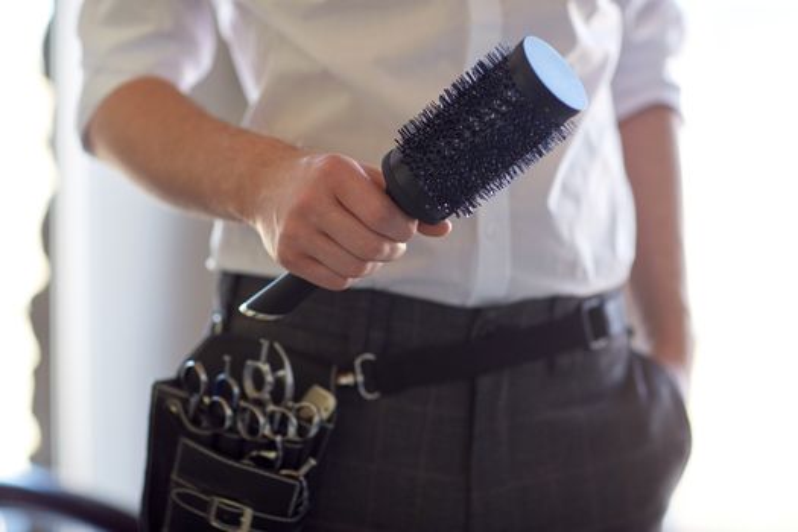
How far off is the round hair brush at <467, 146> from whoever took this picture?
0.779 metres

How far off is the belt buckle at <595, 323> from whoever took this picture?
1.047 metres

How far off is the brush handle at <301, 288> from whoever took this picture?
0.850 metres

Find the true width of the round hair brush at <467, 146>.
0.062 metres

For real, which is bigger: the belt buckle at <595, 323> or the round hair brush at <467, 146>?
the round hair brush

